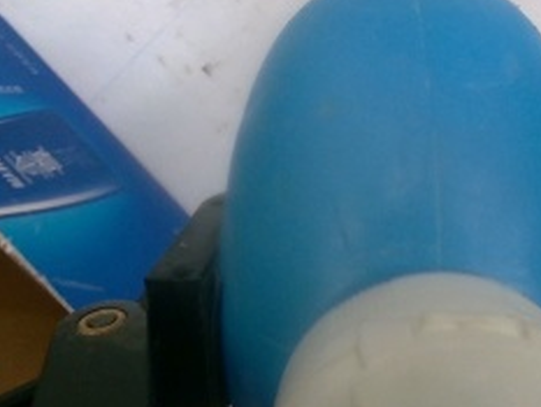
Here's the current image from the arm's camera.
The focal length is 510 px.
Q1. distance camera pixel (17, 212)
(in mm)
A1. 247

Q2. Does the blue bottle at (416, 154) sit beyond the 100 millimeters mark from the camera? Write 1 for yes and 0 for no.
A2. 0

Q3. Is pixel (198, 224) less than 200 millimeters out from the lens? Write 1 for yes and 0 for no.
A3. 1

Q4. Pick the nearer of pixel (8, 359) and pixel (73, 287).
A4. pixel (73, 287)

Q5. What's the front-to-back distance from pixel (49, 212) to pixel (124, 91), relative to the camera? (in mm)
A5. 109

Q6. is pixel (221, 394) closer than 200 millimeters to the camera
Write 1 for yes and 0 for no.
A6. 1

